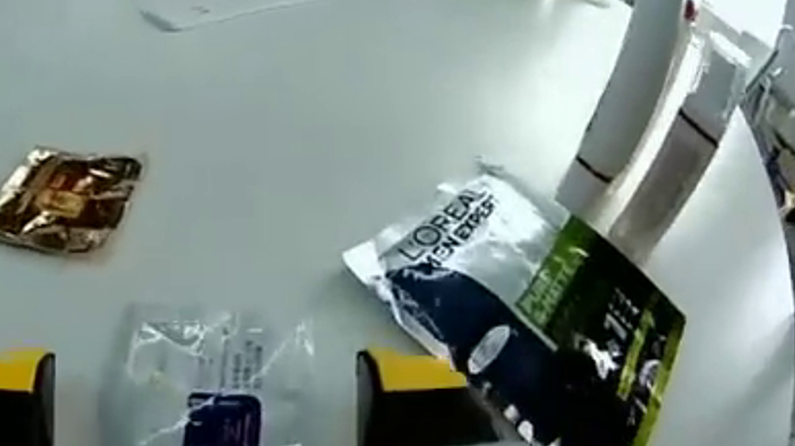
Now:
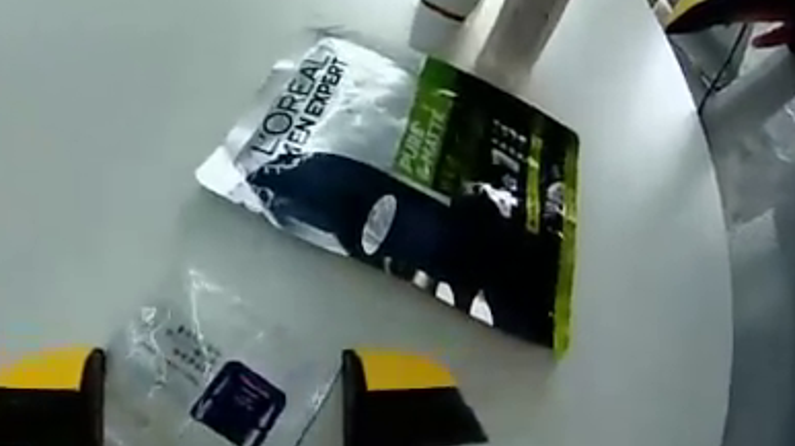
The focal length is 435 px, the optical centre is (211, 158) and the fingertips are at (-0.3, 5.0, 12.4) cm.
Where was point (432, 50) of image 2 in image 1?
[576, 208]
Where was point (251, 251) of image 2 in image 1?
[369, 337]
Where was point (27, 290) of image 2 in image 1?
[152, 302]
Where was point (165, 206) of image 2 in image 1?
[305, 275]
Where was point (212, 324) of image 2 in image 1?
[290, 367]
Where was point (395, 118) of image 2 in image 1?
[529, 261]
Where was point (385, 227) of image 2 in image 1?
[492, 353]
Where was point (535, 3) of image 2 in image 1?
[672, 174]
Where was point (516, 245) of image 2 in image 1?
[602, 405]
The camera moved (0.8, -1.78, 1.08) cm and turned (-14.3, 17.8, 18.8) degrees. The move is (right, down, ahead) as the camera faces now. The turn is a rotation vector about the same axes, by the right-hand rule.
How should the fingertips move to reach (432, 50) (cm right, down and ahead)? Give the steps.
In image 1: (576, 208)
Lens distortion: too large to triangulate
Estimated depth ≈ 19.1 cm
Right of the camera ≈ 11.0 cm
Down from the camera ≈ -5.4 cm
Offset = (right, down, depth) - fingertips = (11.0, -5.4, 19.1) - (-0.3, 5.0, 12.4) = (11.3, -10.4, 6.7) cm
Between the fingers? no
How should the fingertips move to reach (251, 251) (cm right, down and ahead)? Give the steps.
In image 1: (369, 337)
Lens distortion: too large to triangulate
Estimated depth ≈ 14.2 cm
Right of the camera = (x - centre x) · depth / focal length = (251 - 211) · 14.2 / 435 = 1.3 cm
Down from the camera = (y - centre y) · depth / focal length = (251 - 158) · 14.2 / 435 = 3.0 cm
Offset = (right, down, depth) - fingertips = (1.3, 3.0, 14.2) - (-0.3, 5.0, 12.4) = (1.6, -2.0, 1.8) cm
Between the fingers? no
